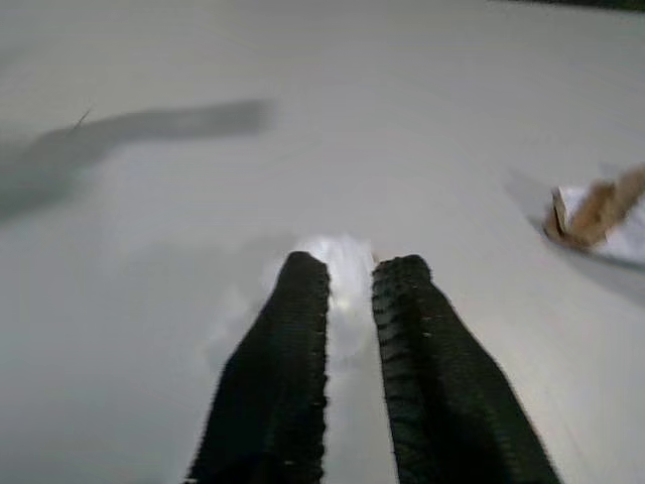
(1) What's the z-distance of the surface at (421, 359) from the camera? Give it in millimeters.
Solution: Approximately 67 mm
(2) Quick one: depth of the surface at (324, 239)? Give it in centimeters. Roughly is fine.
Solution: Approximately 22 cm
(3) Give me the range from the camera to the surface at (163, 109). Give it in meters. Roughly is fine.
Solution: Approximately 0.29 m
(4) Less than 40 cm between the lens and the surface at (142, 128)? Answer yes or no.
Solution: Yes
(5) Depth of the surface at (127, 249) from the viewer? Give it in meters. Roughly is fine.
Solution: Approximately 0.20 m
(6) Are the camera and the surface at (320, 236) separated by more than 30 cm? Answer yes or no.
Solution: No
